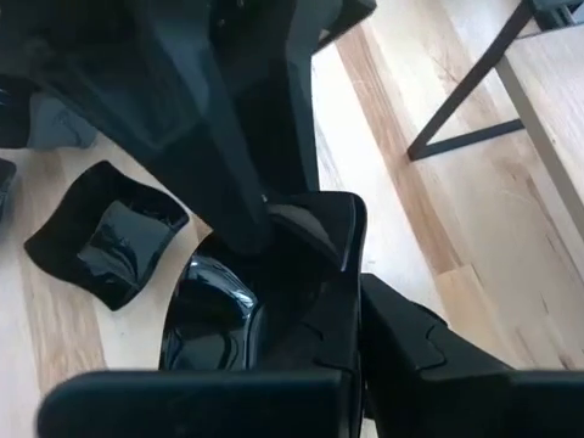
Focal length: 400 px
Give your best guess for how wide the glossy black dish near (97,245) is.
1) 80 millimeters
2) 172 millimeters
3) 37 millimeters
1
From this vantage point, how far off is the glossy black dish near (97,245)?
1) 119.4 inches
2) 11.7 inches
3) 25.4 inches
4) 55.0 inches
2
